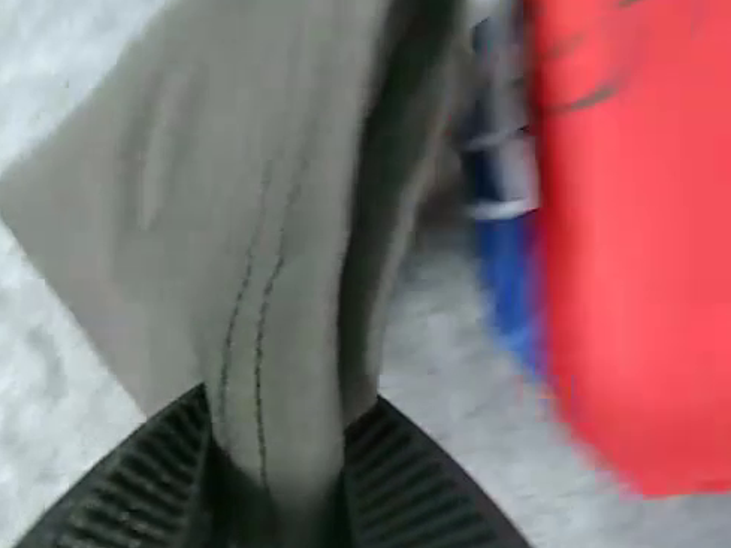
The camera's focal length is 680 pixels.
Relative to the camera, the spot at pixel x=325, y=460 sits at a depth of 109 millimetres.
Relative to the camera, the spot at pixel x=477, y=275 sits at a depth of 233 millimetres.
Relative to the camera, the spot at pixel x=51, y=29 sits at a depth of 226 millimetres.
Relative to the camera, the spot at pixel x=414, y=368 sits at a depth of 242 millimetres.
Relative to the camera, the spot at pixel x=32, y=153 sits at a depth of 221 millimetres.
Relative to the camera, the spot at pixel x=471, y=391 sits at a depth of 243 millimetres.
